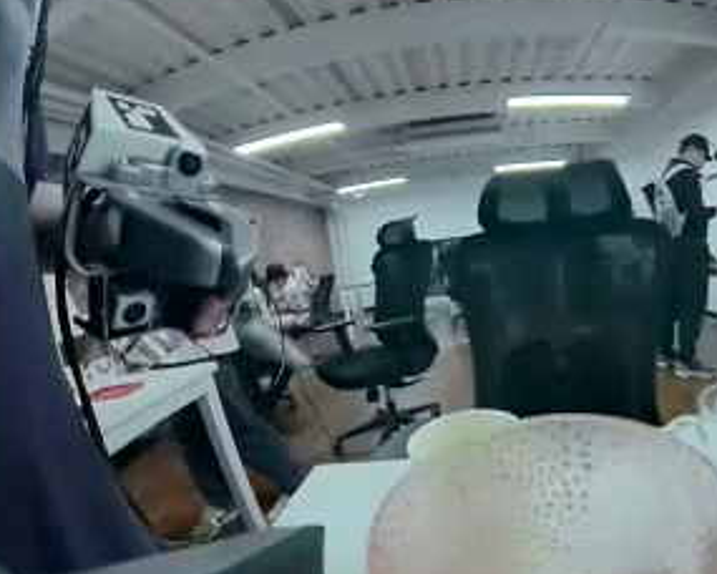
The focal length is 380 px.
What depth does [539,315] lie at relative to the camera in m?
0.76

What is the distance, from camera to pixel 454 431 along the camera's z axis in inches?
11.12

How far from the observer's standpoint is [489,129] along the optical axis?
4.47 meters

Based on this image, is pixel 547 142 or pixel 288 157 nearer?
pixel 547 142

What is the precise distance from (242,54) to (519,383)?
3.47 metres

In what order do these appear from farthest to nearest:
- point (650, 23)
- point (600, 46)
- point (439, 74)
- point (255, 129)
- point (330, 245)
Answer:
point (330, 245) > point (255, 129) > point (439, 74) > point (600, 46) > point (650, 23)

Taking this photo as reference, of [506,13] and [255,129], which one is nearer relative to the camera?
[506,13]

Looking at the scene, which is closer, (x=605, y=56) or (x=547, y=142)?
(x=605, y=56)

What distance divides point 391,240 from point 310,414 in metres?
1.35

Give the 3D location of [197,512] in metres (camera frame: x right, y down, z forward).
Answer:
(-0.896, 1.070, 1.831)

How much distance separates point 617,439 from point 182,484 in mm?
2646

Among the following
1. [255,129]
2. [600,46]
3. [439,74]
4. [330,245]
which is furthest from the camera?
[330,245]

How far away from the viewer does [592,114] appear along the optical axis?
4.04 meters

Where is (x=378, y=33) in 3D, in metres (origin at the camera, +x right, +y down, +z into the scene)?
(0.019, -1.912, 2.795)

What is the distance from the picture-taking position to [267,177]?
5.60 m

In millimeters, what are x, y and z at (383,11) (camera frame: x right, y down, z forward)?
(29, -2096, 2753)

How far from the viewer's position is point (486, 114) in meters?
4.43

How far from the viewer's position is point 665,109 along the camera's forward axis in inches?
124.76

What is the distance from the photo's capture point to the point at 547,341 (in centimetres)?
74.8

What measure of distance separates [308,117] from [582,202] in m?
4.50

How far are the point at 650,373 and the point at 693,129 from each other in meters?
3.78

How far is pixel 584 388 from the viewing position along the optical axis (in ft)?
2.30

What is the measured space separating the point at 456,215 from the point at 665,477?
5.30 meters
